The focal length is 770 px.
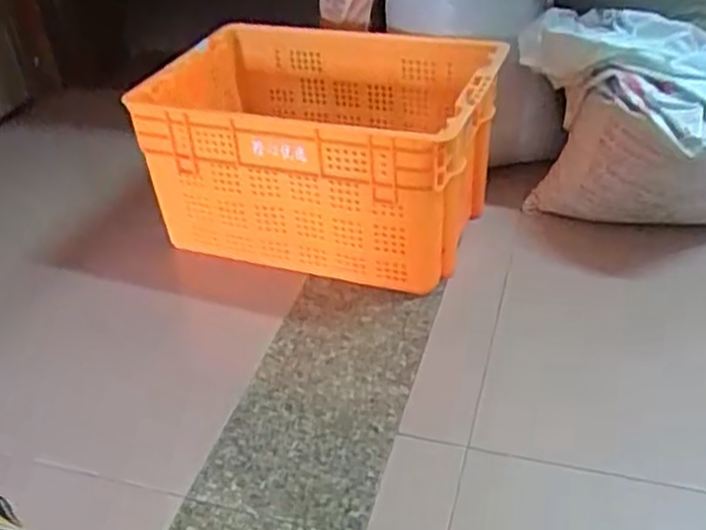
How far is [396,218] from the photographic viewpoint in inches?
51.08

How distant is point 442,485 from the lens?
1131 millimetres

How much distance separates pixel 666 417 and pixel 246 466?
128.9 centimetres

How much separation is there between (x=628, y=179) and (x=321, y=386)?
707 mm

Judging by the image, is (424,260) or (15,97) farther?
(15,97)

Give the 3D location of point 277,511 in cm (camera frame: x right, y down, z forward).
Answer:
(-10.0, 32.9, 101.4)

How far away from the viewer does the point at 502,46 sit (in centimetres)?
147.4

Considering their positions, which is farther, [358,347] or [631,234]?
[631,234]

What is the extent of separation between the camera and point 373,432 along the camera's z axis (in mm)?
1130

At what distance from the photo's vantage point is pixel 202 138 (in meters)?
1.306

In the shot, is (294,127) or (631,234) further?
(631,234)

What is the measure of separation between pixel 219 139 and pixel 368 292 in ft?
1.245

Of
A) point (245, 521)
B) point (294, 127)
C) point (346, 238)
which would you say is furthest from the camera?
point (346, 238)

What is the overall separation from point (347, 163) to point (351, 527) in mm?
565

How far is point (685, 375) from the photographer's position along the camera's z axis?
1870 mm

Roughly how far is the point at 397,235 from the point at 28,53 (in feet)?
4.330

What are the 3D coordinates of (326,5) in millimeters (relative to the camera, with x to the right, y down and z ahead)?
(-60, -581, 1728)

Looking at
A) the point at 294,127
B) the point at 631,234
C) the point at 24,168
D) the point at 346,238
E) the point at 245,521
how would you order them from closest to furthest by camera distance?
1. the point at 245,521
2. the point at 294,127
3. the point at 346,238
4. the point at 631,234
5. the point at 24,168

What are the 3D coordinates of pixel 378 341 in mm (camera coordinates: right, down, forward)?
(43, 128, 1273)

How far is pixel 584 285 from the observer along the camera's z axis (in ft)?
5.203

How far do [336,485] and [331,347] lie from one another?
0.948 feet

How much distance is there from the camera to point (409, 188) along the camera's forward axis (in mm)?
1244

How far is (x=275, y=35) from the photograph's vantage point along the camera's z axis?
1571 mm
